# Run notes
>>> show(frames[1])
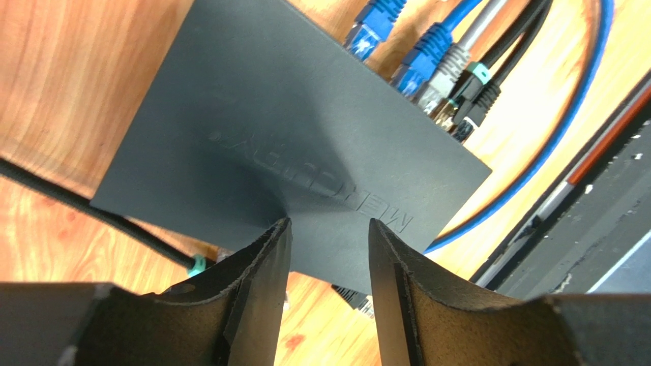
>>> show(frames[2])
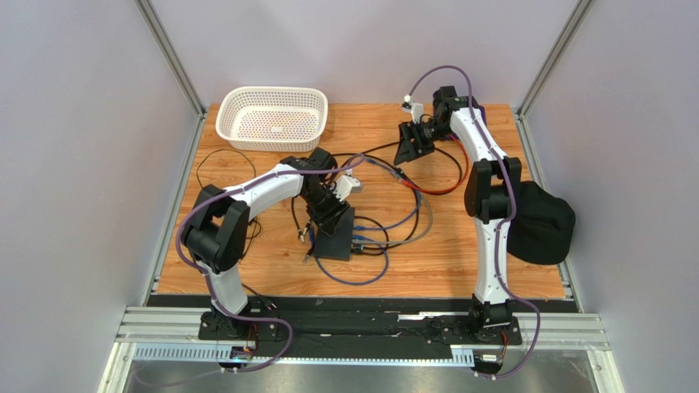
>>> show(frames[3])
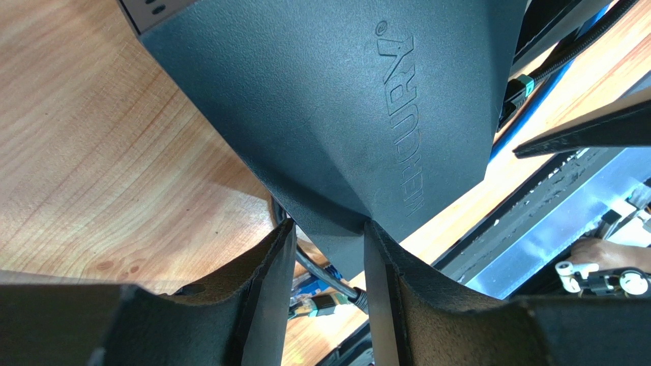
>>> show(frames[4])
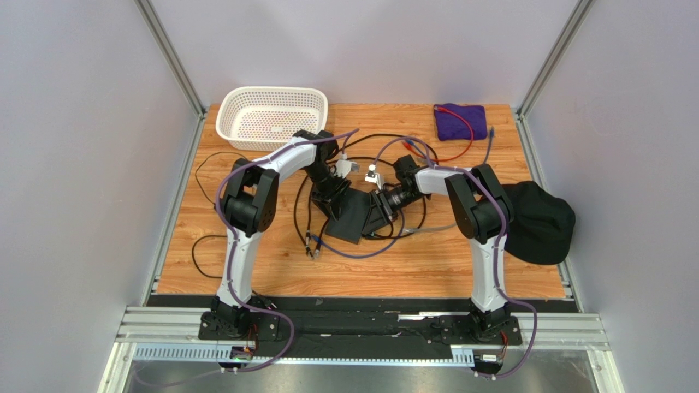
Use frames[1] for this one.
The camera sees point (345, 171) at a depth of 0.148m.
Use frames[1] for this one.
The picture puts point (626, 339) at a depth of 0.030m.
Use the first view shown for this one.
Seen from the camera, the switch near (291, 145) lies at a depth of 0.134m.
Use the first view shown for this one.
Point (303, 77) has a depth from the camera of 0.122m.
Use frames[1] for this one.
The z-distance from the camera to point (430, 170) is 0.162m.
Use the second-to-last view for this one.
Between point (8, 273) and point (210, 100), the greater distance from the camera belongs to point (8, 273).
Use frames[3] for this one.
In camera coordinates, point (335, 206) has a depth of 0.124m.
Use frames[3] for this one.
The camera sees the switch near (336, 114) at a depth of 0.091m.
